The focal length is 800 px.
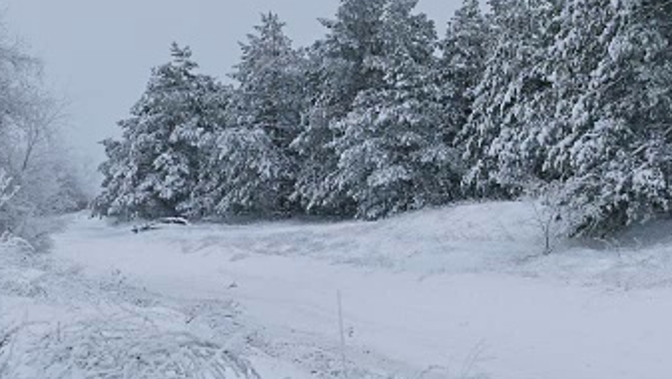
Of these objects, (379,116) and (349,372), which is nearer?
(349,372)

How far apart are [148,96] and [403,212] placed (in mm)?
19493

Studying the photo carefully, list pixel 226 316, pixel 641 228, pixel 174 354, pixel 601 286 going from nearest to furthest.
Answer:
pixel 174 354 < pixel 226 316 < pixel 601 286 < pixel 641 228

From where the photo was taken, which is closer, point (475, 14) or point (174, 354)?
point (174, 354)

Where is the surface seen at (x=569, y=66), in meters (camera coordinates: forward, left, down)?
(20.83, -6.26, -3.29)

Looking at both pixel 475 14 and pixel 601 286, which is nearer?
pixel 601 286

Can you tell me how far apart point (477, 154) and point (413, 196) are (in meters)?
3.78

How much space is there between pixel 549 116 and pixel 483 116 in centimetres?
1217

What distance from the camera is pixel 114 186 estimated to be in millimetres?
49282

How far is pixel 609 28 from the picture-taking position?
1920cm

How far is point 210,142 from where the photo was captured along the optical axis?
149ft

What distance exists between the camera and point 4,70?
66.0 ft

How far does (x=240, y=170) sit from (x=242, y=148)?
1980 millimetres

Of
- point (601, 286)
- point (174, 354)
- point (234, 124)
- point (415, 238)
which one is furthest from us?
point (234, 124)

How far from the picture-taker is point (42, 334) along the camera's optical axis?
5.53m

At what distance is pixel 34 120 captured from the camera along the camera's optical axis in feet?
67.6

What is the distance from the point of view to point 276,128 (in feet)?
149

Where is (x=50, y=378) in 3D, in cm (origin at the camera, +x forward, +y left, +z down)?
(418, 140, 93)

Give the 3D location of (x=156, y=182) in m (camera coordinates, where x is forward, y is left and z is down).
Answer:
(46.75, 10.05, -0.44)

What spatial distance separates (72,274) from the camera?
39.2ft

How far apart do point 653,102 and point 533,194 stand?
4248mm

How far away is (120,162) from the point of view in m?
50.9

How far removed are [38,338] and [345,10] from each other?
3734 centimetres
